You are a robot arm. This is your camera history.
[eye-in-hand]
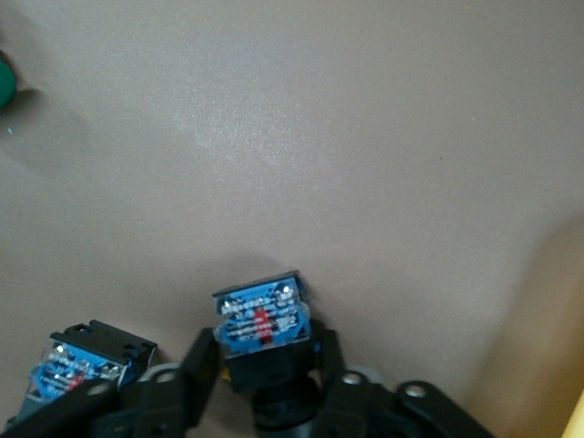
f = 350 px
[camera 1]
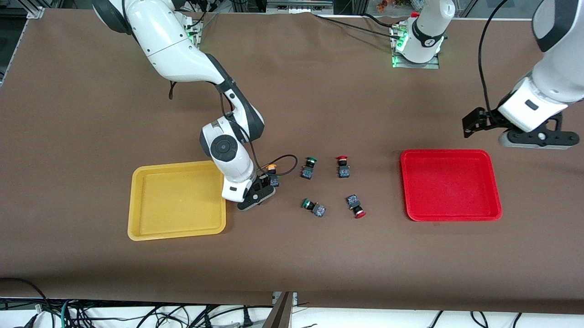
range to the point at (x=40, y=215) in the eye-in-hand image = 16.4 cm
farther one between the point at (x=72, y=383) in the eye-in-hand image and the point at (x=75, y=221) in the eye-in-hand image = the point at (x=75, y=221) in the eye-in-hand image
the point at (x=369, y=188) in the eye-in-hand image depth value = 16.0 cm
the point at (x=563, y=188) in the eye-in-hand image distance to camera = 15.7 cm
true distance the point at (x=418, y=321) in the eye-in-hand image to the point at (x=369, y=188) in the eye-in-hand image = 6.3 cm
